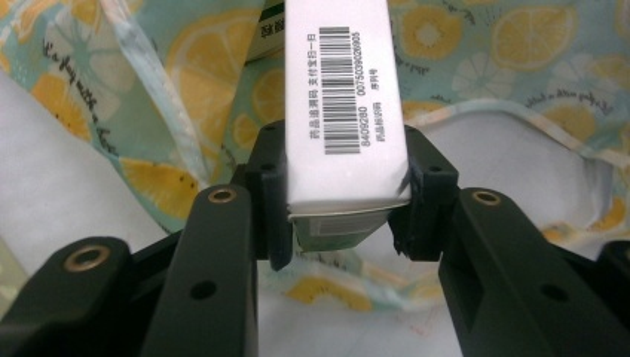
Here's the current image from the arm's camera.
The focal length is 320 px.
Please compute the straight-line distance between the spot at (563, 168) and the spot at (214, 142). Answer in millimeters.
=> 238 mm
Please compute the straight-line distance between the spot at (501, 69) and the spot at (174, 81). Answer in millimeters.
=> 223 mm
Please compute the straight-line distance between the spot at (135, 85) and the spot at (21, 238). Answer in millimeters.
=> 121 mm
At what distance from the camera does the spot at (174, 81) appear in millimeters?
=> 102 mm
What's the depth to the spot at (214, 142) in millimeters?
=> 110 mm
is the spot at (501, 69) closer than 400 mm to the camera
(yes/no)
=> Yes
